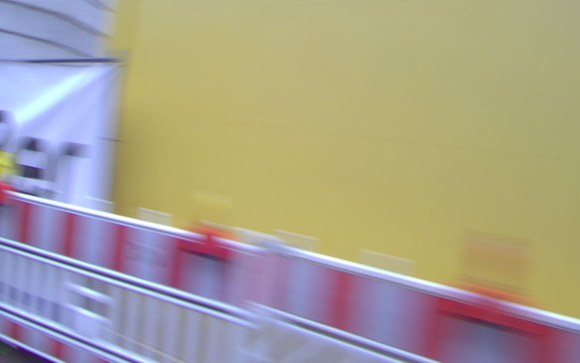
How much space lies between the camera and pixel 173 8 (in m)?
3.08

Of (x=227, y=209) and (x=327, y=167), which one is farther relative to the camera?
(x=227, y=209)

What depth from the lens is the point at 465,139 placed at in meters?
2.31

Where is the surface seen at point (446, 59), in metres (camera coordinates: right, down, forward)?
(0.73, -0.55, 2.37)

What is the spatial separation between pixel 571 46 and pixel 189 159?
79.0 inches

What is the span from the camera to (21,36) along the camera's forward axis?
449 centimetres

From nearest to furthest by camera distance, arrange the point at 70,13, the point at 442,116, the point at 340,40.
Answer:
1. the point at 442,116
2. the point at 340,40
3. the point at 70,13

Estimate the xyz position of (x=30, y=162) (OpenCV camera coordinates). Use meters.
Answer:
(-1.72, -0.12, 3.17)

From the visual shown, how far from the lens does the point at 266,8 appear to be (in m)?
2.78

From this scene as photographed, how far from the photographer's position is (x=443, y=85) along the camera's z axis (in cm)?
236

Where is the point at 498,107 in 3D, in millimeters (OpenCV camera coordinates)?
(921, -318, 2270)

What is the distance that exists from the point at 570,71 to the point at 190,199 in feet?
6.59

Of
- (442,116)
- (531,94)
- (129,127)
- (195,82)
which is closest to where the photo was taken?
(531,94)

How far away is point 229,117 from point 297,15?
673 mm

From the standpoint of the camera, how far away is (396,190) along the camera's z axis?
242cm

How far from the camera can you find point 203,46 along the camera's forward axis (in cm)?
297

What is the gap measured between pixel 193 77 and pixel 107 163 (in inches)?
31.1

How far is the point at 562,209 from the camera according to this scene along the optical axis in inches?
84.5

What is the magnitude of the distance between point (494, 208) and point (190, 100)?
176cm

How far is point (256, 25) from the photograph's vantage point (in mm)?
2777

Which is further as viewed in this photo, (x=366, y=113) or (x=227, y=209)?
(x=227, y=209)

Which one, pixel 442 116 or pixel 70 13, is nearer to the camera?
pixel 442 116

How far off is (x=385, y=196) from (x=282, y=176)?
0.56 meters
